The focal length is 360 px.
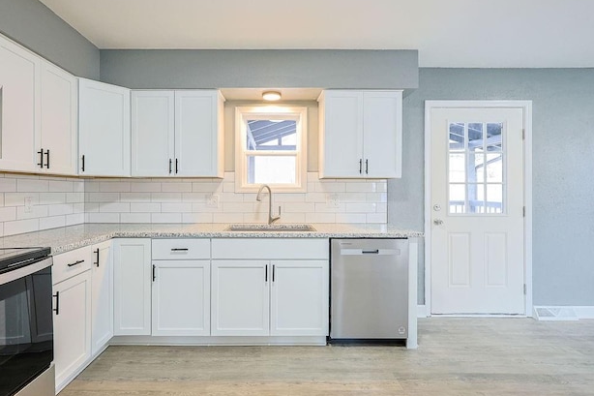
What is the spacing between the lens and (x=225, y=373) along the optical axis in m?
2.36

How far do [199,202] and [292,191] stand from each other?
2.88 feet

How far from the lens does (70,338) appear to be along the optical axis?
7.00ft

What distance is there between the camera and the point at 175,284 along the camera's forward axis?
2.68m

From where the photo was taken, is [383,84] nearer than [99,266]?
No

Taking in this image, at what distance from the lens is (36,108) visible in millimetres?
2261

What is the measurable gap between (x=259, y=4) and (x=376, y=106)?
1.26 m

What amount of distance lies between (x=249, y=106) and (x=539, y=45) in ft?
8.26

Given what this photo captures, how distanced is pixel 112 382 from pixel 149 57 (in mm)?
2454

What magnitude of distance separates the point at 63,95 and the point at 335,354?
2.70 m

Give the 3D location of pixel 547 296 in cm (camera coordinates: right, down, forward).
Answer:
(242, 95, 349)

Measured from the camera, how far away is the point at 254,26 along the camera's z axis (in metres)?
2.61

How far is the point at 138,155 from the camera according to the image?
9.81 ft

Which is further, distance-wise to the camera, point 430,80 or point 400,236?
point 430,80

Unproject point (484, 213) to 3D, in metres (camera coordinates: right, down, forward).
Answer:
(1.80, 0.15, 3.47)

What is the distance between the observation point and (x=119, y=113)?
2.93 metres

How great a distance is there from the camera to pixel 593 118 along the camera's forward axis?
11.4 feet

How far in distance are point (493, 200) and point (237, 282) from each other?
255 cm

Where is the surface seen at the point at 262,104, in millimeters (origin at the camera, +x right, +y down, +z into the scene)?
(-324, -886, 3373)

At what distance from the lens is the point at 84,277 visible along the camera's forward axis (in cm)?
228
